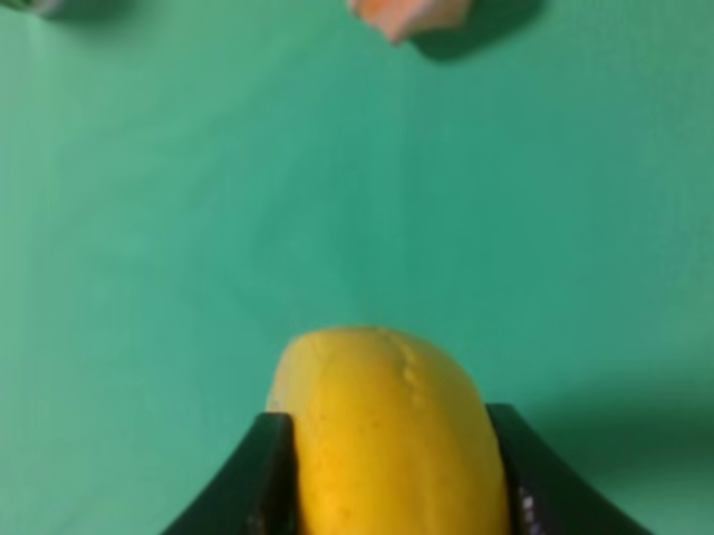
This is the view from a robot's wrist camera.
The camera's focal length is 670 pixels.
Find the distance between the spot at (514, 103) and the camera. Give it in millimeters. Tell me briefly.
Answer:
The range from the camera to the spot at (514, 103) is 248 millimeters.
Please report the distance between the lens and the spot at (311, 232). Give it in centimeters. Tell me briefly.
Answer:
Measured from the camera, the spot at (311, 232) is 29.3 centimeters away.
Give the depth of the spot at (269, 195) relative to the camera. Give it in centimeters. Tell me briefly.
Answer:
The spot at (269, 195) appears at a camera distance of 30.4 centimeters.
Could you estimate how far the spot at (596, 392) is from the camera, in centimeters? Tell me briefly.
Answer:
The spot at (596, 392) sits 23.6 centimeters from the camera.
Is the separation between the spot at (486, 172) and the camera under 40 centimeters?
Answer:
yes
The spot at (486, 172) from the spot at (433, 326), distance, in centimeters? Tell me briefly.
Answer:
The Euclidean distance from the spot at (486, 172) to the spot at (433, 326) measures 6.3 centimeters.
